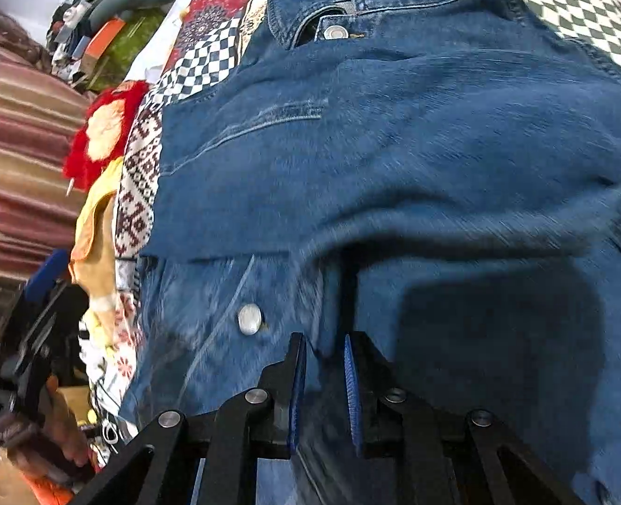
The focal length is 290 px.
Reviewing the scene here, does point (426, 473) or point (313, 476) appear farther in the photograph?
point (313, 476)

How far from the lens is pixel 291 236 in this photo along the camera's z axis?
0.532 feet

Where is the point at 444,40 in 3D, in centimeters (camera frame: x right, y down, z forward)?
(7.8, -13.0, 12.4)

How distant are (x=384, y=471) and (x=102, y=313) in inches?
17.57

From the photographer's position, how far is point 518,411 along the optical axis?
0.079 meters

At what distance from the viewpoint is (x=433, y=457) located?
0.049 m

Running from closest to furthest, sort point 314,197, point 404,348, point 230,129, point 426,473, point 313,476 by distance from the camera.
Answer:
point 426,473
point 313,476
point 404,348
point 314,197
point 230,129

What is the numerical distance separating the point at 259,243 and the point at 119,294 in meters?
0.309

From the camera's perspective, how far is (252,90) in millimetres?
202

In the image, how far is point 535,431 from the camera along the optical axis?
71 mm

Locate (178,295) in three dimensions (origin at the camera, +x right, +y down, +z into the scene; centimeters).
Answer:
(-12.4, 3.9, 24.8)

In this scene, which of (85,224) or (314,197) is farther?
(85,224)

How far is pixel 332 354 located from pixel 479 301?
0.068 metres

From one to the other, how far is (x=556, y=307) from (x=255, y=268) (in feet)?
0.532

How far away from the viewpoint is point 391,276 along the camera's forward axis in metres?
0.129

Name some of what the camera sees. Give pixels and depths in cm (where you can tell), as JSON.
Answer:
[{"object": "metal button", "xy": [249, 319], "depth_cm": 16.5}, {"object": "striped curtain", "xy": [3, 160]}, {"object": "denim", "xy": [415, 160]}]

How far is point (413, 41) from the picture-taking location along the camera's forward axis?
0.436ft

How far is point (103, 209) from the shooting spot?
1.120 ft
